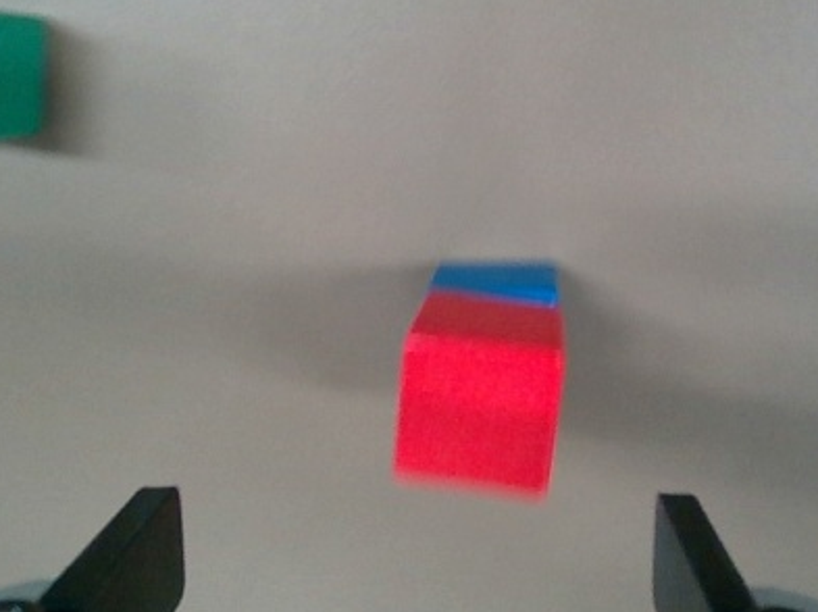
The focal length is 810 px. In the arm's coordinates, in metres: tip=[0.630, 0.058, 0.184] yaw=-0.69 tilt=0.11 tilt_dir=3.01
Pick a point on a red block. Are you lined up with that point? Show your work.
Red block: at (479, 404)
Where the gripper would land: (468, 362)
Gap right in the picture ≈ 0.004 m
Gap up in the picture ≈ -0.014 m
Picture right, in the arm's axes = (cos(yaw), sin(yaw)) = (cos(-0.69), sin(-0.69)) = (0.771, -0.637)
Picture up, in the arm's axes = (-sin(yaw), cos(yaw)) = (0.637, 0.771)
Move = gap right × picture right + gap up × picture up = 0.004 × (0.771, -0.637) + (-0.014) × (0.637, 0.771) = (-0.006, -0.013) m
New position = tip + move = (0.630, 0.058) + (-0.006, -0.013) = (0.624, 0.045) m
Length of the move = √((-0.006)² + (-0.013)²) = 0.014 m
Lined up (within 0.02 m)? 0.014 < 0.02, so yes
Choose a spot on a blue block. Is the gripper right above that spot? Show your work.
Blue block: at (498, 279)
Where the gripper would land: (468, 362)
Gap right in the picture ≈ 0.005 m
Gap up in the picture ≈ 0.008 m
Picture right, in the arm's axes = (cos(yaw), sin(yaw)) = (cos(-0.69), sin(-0.69)) = (0.771, -0.637)
Picture up, in the arm's axes = (-sin(yaw), cos(yaw)) = (0.637, 0.771)
Move = gap right × picture right + gap up × picture up = 0.005 × (0.771, -0.637) + 0.008 × (0.637, 0.771) = (0.009, 0.003) m
New position = tip + move = (0.630, 0.058) + (0.009, 0.003) = (0.639, 0.061) m
Length of the move = √(0.009² + 0.003²) = 0.009 m
Lined up (within 0.02 m)? 0.009 < 0.02, so yes
